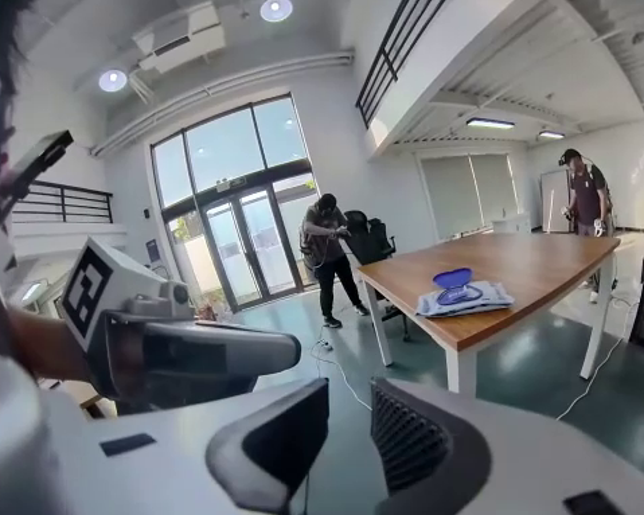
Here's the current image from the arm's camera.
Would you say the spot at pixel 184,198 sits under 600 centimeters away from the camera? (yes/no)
Yes.
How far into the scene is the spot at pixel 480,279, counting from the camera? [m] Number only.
0.523
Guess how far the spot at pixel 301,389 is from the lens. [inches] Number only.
3.2
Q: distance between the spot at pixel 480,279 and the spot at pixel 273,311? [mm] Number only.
3677
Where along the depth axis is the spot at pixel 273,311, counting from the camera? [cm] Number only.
377.1
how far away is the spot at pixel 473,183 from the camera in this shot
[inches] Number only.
166.7
